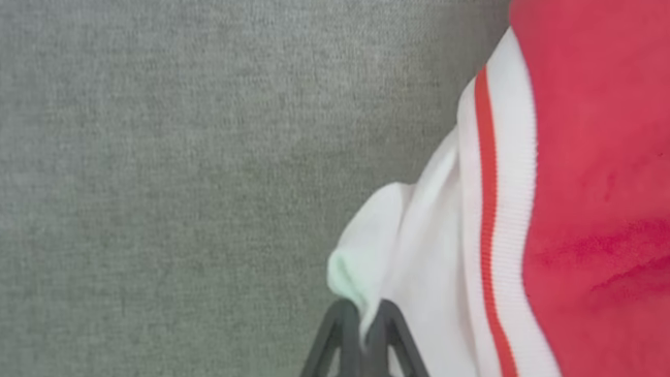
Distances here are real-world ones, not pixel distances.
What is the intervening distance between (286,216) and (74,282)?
73 mm

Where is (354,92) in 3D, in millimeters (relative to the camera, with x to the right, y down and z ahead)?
(7, -34, 186)

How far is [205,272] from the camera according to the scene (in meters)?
0.17

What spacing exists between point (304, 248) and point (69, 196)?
0.263 feet

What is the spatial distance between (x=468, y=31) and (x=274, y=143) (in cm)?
8.4

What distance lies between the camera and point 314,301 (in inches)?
6.78

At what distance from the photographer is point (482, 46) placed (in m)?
0.19

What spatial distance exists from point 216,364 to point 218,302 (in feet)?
0.07

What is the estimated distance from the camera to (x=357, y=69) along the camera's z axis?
0.616 feet

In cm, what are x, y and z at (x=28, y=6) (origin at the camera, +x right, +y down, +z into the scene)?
(-10.8, -6.4, 19.0)

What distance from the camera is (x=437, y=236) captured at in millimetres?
128

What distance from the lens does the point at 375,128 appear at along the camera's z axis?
0.18m

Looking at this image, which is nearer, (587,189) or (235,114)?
(587,189)

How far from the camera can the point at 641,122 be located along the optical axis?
0.14 m

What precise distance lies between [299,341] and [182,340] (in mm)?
39

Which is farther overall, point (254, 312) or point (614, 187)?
point (254, 312)

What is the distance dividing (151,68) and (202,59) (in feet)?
0.06

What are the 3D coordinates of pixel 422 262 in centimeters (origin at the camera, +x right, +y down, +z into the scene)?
(2.2, 1.9, 12.6)

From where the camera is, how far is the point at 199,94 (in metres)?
0.18

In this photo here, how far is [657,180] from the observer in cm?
13.7
